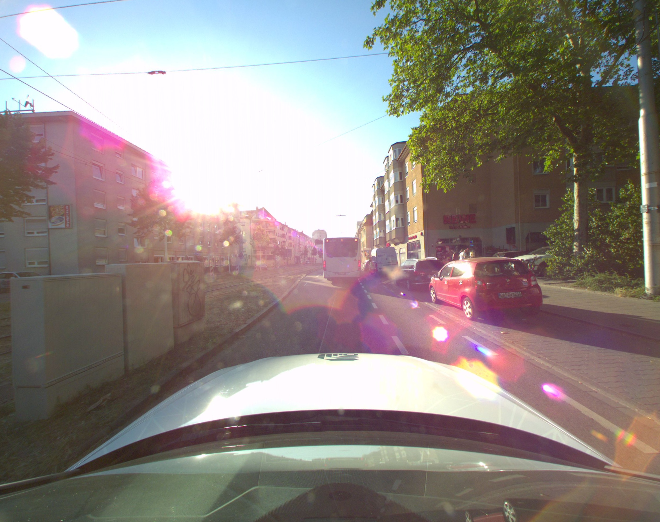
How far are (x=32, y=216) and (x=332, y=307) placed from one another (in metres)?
13.0

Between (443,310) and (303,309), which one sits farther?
(303,309)

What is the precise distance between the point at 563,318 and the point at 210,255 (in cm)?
4595

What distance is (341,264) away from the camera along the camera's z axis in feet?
53.3

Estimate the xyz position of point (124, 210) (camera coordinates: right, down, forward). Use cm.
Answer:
(-2244, -512, 2636)

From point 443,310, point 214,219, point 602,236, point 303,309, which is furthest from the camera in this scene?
point 214,219

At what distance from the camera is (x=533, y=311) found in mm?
5845

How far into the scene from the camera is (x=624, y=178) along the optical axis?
20.0m

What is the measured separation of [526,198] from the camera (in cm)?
2013

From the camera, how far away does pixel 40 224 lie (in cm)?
2185

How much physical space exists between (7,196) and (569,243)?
24.1 m

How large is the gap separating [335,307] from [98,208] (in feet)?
92.6

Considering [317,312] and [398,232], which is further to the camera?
[398,232]

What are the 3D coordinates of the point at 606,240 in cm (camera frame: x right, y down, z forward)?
(1277, -87, 1161)

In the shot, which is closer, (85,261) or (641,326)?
(641,326)

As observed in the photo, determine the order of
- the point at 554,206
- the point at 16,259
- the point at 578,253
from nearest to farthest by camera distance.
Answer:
the point at 578,253 < the point at 554,206 < the point at 16,259

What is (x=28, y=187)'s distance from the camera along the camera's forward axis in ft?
33.7

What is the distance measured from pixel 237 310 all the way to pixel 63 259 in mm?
25527

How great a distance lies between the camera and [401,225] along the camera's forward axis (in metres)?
29.9

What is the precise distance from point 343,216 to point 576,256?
28.5m

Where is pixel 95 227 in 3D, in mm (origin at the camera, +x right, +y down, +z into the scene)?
(-22564, -2933, 23342)

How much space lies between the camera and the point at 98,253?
23495 millimetres

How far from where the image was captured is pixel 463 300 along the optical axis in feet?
20.8
